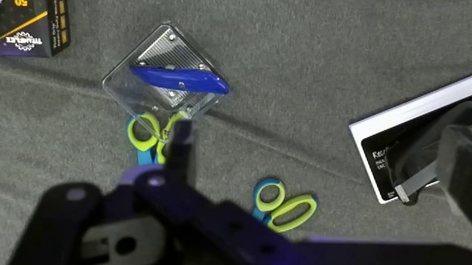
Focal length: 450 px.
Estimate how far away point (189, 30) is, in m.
0.535
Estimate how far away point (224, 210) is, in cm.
9.6
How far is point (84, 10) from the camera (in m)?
0.525
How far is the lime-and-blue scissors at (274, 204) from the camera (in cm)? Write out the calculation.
True size ≈ 8.3 cm
Edges: (253, 194), (307, 219)
Size in the image = √((307 - 253)² + (219 - 194)²) = 60 px
Distance = focal length × true size / size in the image = 450 × 8.3 / 60 = 62.3 cm
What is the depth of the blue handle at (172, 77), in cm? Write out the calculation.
True size ≈ 11.2 cm
Edges: (134, 73), (227, 84)
Size in the image = √((227 - 134)² + (84 - 73)²) = 94 px
Distance = focal length × true size / size in the image = 450 × 11.2 / 94 = 53.6 cm
